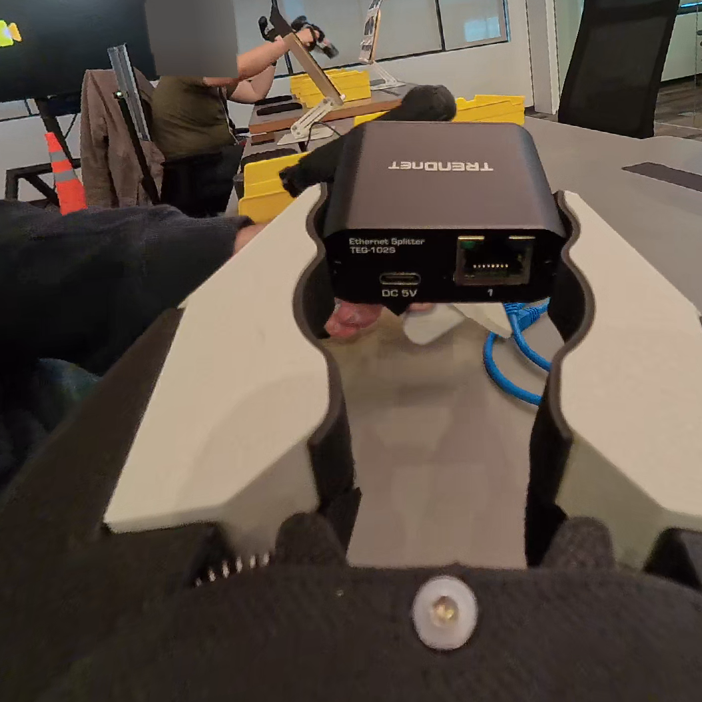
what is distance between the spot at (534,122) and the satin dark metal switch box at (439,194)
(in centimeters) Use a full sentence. The estimated distance from the satin dark metal switch box at (439,194) to the spot at (534,122) is 122.5 cm.
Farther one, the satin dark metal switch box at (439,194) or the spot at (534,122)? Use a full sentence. Of the pair the satin dark metal switch box at (439,194) and the spot at (534,122), the one farther out is the spot at (534,122).
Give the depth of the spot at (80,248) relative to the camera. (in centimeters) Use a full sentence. Relative to the camera, the spot at (80,248) sits at a depth of 38.0 cm.
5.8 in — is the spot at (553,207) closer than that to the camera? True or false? true
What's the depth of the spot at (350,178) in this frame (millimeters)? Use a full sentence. The spot at (350,178) is at a depth of 121 mm.
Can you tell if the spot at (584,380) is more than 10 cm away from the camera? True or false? false
